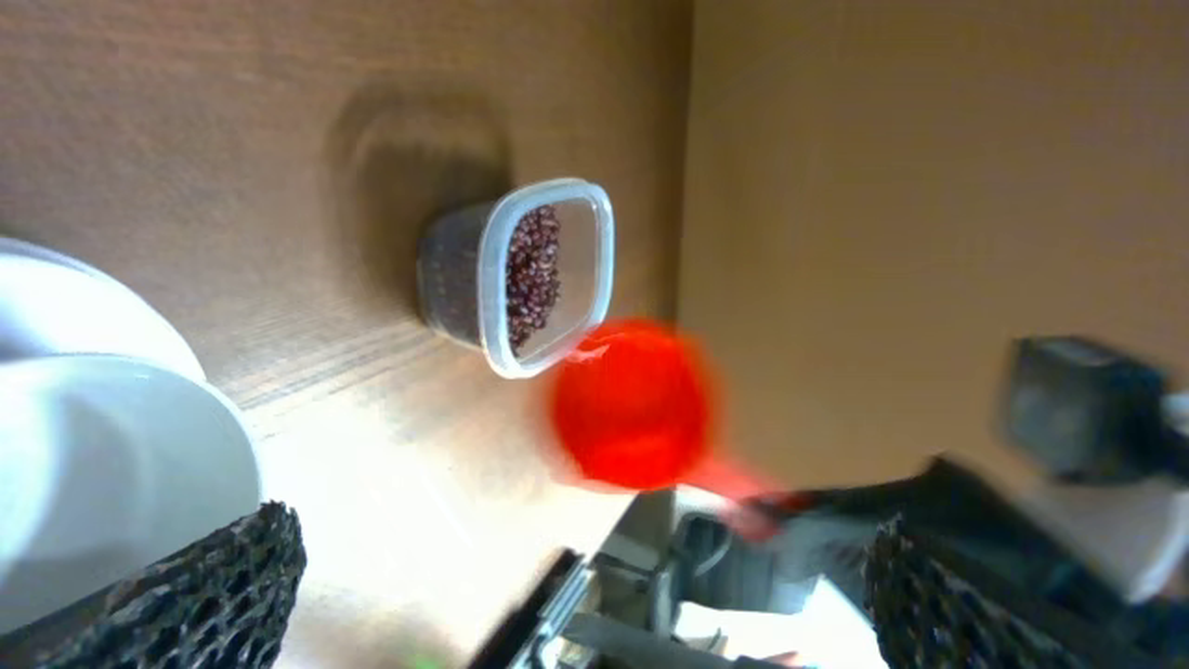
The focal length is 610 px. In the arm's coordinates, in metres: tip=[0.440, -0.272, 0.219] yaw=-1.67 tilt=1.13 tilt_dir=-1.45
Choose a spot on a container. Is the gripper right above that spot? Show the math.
Container: at (469, 235)
Where the gripper would land: (14, 375)
Error right in the picture ≈ 0.219 m
Error up in the picture ≈ 0.023 m
Picture right, in the arm's axes = (cos(yaw), sin(yaw)) = (cos(-1.67), sin(-1.67)) = (-0.099, -0.995)
Picture up, in the arm's axes = (-sin(yaw), cos(yaw)) = (0.995, -0.099)
Move = error right × picture right + error up × picture up = 0.219 × (-0.099, -0.995) + 0.023 × (0.995, -0.099) = (0.001, -0.220) m
Target = tip + move = (0.440, -0.272) + (0.001, -0.220) = (0.441, -0.492) m
Length of the move = √(0.001² + (-0.220)²) = 0.220 m
Lined up (within 0.02 m)? 0.220 ≥ 0.02, so no
